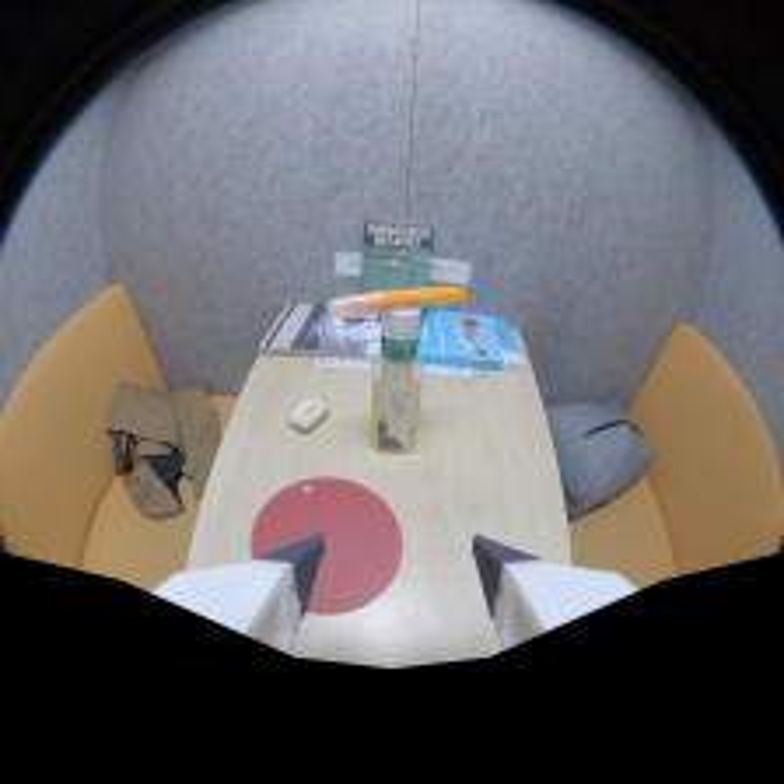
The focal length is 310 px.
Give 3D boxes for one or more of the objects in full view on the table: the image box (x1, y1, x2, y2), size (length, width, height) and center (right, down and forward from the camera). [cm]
1. clear bottle: [371, 308, 424, 455], [5.6, 2.7, 19.9], [0.4, 0.8, 35.4] cm

